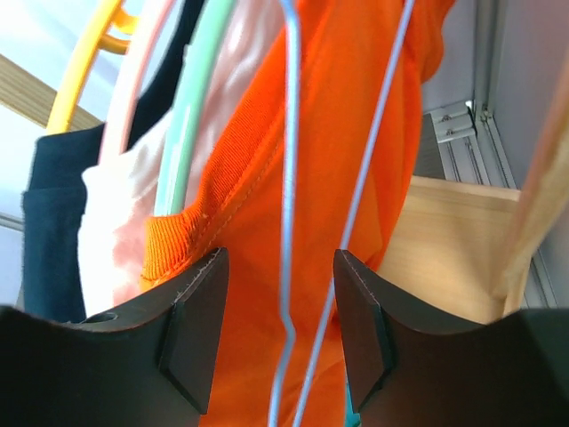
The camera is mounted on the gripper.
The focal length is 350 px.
**Do you think the spot at pixel [229, 161] or the spot at pixel [404, 210] is closer to the camera?**
the spot at pixel [229, 161]

**checking depth order, the spot at pixel [167, 57] or the spot at pixel [188, 193] nearer the camera?**
the spot at pixel [188, 193]

**Which of the spot at pixel [425, 189] and the spot at pixel [324, 164] is at the greater distance from the camera?**
the spot at pixel [425, 189]

**How far is the spot at pixel [425, 189] away from the spot at pixel [404, 210]?**
0.050 m

**In this picture, how far from the camera is the spot at pixel [215, 247]?**
0.137 m

